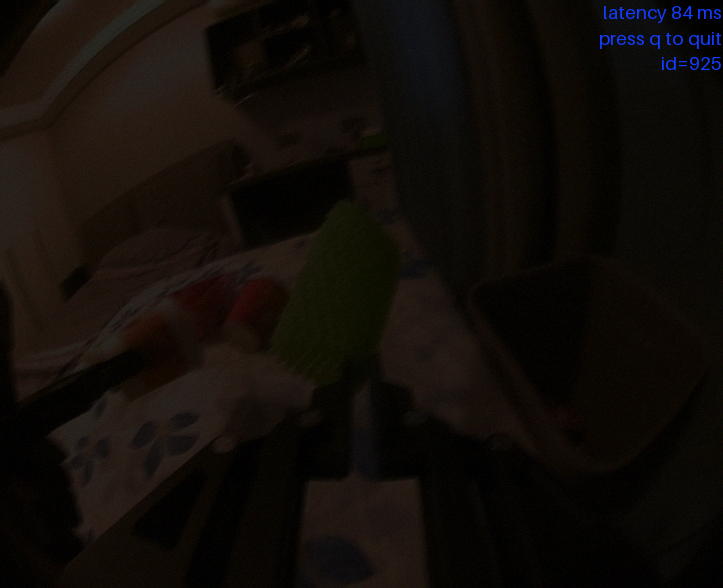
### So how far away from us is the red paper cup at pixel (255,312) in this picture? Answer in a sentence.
From the lens, the red paper cup at pixel (255,312) is about 0.314 meters away.

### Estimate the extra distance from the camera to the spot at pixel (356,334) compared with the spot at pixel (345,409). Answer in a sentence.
How much farther the spot at pixel (356,334) is than the spot at pixel (345,409) from the camera: 0.040 meters.

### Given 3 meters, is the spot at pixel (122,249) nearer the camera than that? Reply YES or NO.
YES.

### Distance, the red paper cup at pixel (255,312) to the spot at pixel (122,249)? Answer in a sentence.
The distance from the red paper cup at pixel (255,312) to the spot at pixel (122,249) is 1.890 meters.

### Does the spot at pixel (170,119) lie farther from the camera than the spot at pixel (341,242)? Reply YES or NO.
YES.

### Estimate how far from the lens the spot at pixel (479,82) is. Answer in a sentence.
The estimated depth of the spot at pixel (479,82) from the camera is 0.308 meters.

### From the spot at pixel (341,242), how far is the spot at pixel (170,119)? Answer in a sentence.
The spot at pixel (341,242) and the spot at pixel (170,119) sit about 2.266 meters from each other.

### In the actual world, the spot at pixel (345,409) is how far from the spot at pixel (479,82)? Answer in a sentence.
In the real scene, the spot at pixel (345,409) and the spot at pixel (479,82) are separated by 0.470 meters, point to point.

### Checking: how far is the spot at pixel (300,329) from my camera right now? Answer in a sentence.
The spot at pixel (300,329) is at a depth of 0.125 meters.

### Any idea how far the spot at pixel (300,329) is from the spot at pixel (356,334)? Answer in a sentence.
Measured point to point, the spot at pixel (300,329) and the spot at pixel (356,334) are 0.026 meters apart.

